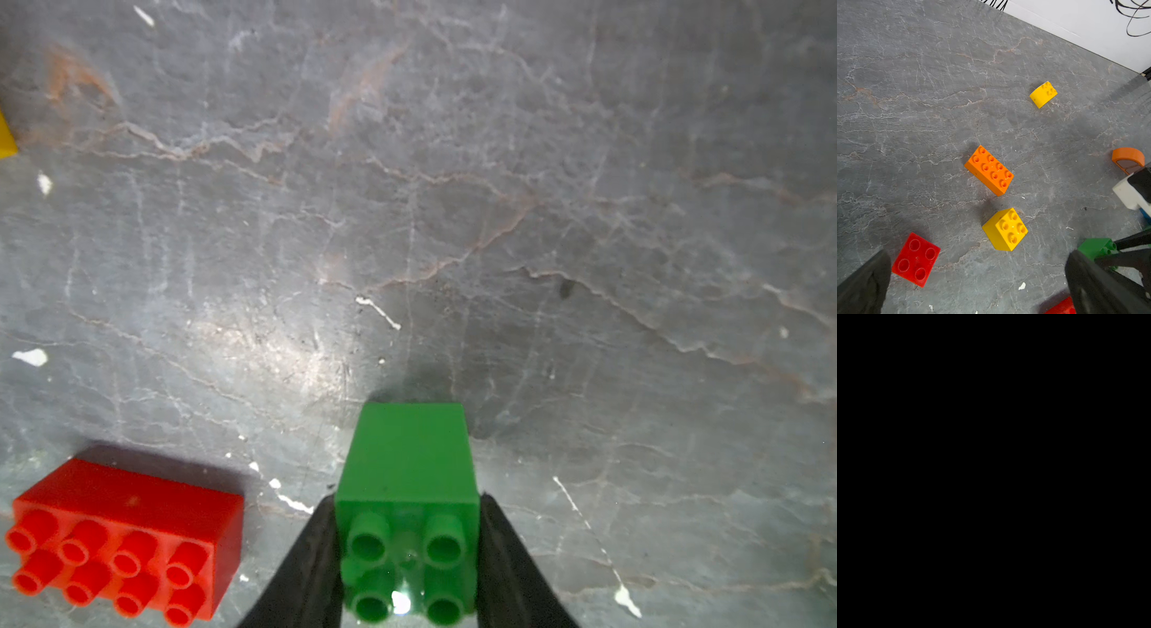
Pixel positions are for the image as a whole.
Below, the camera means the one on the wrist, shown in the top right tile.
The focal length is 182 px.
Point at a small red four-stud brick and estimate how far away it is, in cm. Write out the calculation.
Position in the image: (917, 259)
Edges: (900, 251), (932, 268)
Apparent size = √((932 - 900)² + (268 - 251)²) = 36 px
Actual size ≈ 3.1 cm
Distance from the camera = focal length × actual size / apparent size = 182 × 3.1 / 36 = 15.7 cm
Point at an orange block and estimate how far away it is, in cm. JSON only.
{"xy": [989, 170], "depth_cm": 24.2}
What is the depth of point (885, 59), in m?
0.261
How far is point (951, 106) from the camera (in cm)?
27.8
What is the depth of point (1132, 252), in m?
0.204
